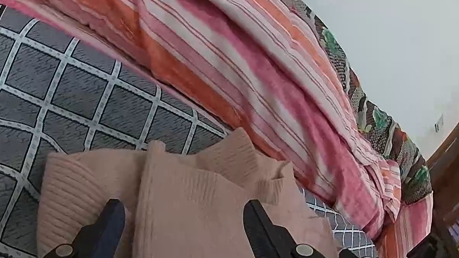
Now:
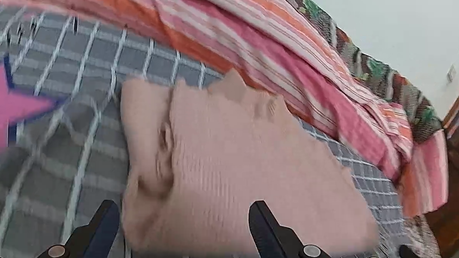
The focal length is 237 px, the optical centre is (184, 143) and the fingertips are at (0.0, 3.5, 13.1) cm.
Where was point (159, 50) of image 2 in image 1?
[128, 79]
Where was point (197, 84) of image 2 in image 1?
[181, 146]
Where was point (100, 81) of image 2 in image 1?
[13, 135]
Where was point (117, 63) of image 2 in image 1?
[52, 99]
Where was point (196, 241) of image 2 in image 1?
out of view
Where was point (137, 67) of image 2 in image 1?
[84, 112]
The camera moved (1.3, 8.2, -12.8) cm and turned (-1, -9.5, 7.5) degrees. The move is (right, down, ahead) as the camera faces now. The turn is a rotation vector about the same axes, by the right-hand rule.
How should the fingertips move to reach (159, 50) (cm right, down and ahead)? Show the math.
Match in image 1: (128, 79)
Lens distortion: too large to triangulate
Estimated depth ≈ 32.2 cm
Right of the camera ≈ -3.5 cm
Down from the camera ≈ -13.4 cm
From the fingertips = (right, down, depth) - fingertips = (-3.5, -13.4, 32.2) - (0.0, 3.5, 13.1) = (-3.5, -16.9, 19.1) cm
Between the fingers? no
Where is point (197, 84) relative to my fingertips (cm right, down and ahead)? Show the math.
Match in image 1: (181, 146)
Lens distortion: small
Without the rotation = (181, 146) rotated by (1, 9.5, -7.5) degrees = (221, 140)
Shift in y = 140 - 84 = 56 px
Pixels from centre = 140 - 143 = -3 px
Depth = (focal length · move down - pixels from centre · move ahead) / shift = (237 · 8.2 - (-3) · (-12.8)) / 56 = (1943.4 - 38.4) / 56 = 1905 / 56 = 34.0 cm
Right of the camera ≈ 1.9 cm
Down from the camera ≈ -8.6 cm
From the fingertips = (right, down, depth) - fingertips = (1.9, -8.6, 34.0) - (0.0, 3.5, 13.1) = (1.9, -12.1, 20.9) cm
Between the fingers? no
